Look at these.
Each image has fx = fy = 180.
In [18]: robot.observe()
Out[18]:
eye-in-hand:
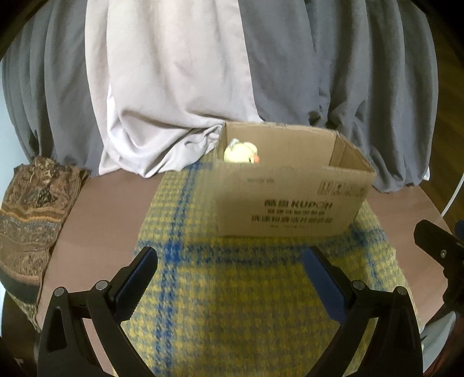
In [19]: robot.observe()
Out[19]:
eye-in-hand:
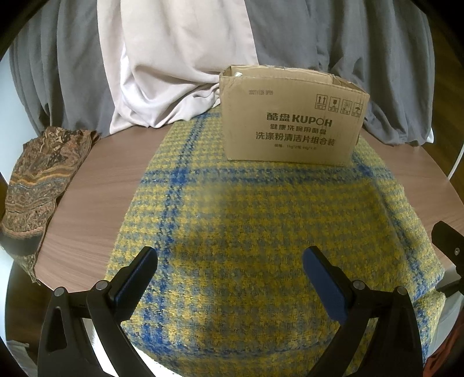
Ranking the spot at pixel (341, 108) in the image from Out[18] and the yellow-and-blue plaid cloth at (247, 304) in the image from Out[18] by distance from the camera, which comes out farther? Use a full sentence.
When the spot at pixel (341, 108) in the image from Out[18] and the yellow-and-blue plaid cloth at (247, 304) in the image from Out[18] are compared by camera distance, the farther is the spot at pixel (341, 108) in the image from Out[18].

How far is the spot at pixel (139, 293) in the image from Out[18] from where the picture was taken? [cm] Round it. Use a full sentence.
Looking through the camera, the spot at pixel (139, 293) in the image from Out[18] is about 8 cm away.

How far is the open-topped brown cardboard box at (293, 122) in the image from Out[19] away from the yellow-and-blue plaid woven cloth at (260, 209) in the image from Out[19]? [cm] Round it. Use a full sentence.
The distance of the open-topped brown cardboard box at (293, 122) in the image from Out[19] from the yellow-and-blue plaid woven cloth at (260, 209) in the image from Out[19] is about 14 cm.

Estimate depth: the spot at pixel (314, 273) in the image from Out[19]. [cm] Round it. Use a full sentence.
The depth at the spot at pixel (314, 273) in the image from Out[19] is 9 cm.

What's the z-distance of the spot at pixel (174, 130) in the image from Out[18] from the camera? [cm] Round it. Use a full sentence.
The distance from the camera to the spot at pixel (174, 130) in the image from Out[18] is 45 cm.

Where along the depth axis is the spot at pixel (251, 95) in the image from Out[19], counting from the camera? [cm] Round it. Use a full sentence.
Relative to the camera, the spot at pixel (251, 95) in the image from Out[19] sits at a depth of 22 cm.

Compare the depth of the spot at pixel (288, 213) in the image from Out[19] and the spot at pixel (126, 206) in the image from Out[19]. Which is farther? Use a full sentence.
Between the spot at pixel (288, 213) in the image from Out[19] and the spot at pixel (126, 206) in the image from Out[19], the more distant from the lens is the spot at pixel (126, 206) in the image from Out[19].

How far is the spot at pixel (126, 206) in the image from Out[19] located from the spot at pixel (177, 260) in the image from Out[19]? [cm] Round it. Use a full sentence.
A straight line from the spot at pixel (126, 206) in the image from Out[19] to the spot at pixel (177, 260) in the image from Out[19] would be 15 cm long.

